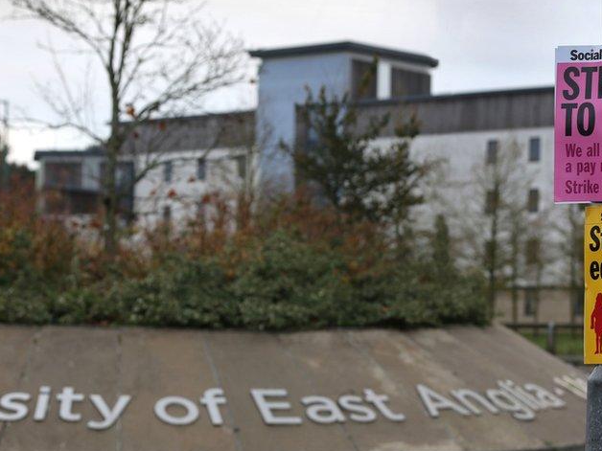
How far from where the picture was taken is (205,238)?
17.6m

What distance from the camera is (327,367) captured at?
14688 millimetres

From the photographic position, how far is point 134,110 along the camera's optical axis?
815 inches

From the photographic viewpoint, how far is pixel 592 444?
6355 mm

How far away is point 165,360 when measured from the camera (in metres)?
14.3

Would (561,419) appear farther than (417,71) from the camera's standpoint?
No

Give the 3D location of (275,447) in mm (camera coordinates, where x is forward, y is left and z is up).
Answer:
(12771, 263, -2298)

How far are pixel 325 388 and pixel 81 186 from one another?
57.4 meters

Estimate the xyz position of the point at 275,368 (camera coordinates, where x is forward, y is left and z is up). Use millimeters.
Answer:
(14430, 297, -1667)

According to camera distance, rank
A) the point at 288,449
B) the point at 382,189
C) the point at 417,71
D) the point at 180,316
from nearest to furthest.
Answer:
the point at 288,449 < the point at 180,316 < the point at 382,189 < the point at 417,71

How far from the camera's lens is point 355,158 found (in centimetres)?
2617

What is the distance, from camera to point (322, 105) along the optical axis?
88.0 ft

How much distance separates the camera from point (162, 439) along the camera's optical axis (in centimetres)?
1266

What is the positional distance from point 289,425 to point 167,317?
2632 millimetres

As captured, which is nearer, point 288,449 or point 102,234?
point 288,449

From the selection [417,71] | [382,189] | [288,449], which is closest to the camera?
[288,449]

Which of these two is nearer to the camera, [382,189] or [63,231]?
[63,231]

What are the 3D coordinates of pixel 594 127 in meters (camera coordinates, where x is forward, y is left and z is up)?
(6.33, -1.48, 0.49)

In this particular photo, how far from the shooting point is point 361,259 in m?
18.0

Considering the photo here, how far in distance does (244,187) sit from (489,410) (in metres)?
17.0

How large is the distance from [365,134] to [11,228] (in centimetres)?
1166

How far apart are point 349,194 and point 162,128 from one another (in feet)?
22.5

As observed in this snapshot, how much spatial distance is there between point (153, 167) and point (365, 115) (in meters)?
34.8
